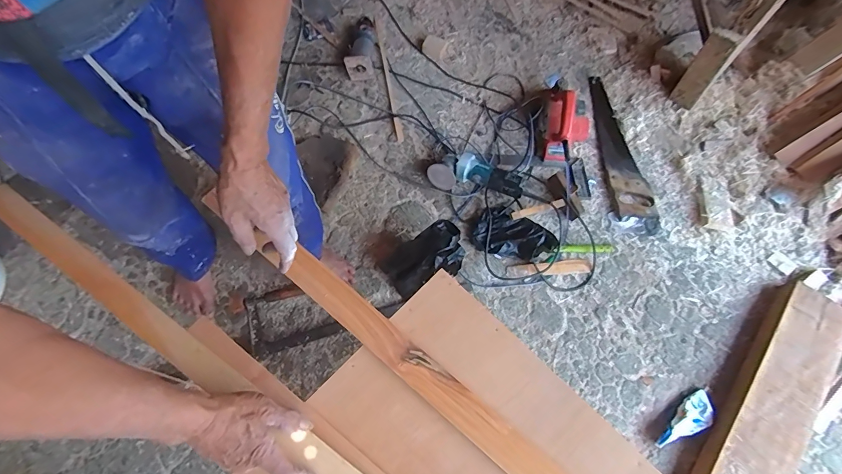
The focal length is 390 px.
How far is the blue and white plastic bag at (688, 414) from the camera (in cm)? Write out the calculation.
Edges: (655, 442), (714, 410)
Physical size ≈ 16.2 cm
Apparent size = √((714 − 655)² + (442 − 410)²) = 67 px
Depth = focal length × physical size ÷ apparent size = 390 × 16.2 ÷ 67 = 94.3 cm
